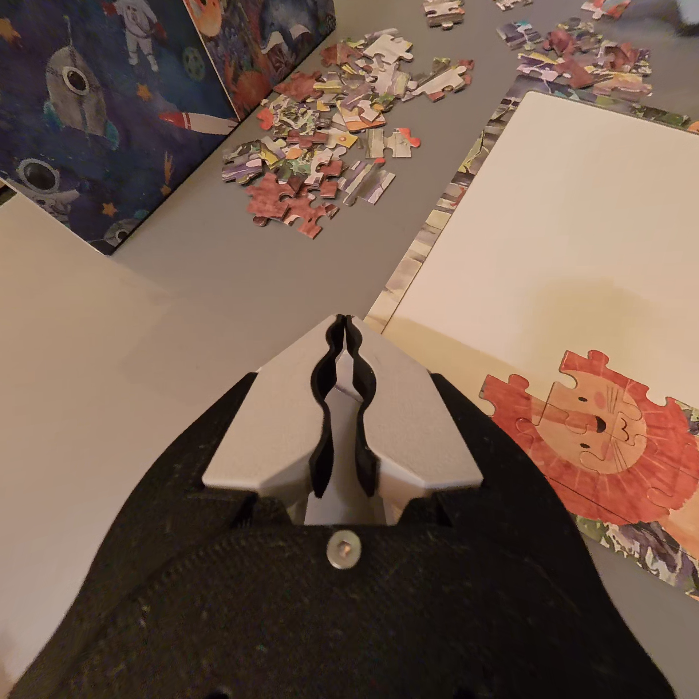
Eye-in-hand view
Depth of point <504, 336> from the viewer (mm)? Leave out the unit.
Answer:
167
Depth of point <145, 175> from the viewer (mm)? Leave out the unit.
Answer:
199
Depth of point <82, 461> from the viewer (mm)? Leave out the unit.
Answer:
155
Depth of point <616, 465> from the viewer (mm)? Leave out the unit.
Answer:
142
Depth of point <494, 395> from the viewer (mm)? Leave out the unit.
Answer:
156
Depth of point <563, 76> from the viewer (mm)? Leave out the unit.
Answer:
241
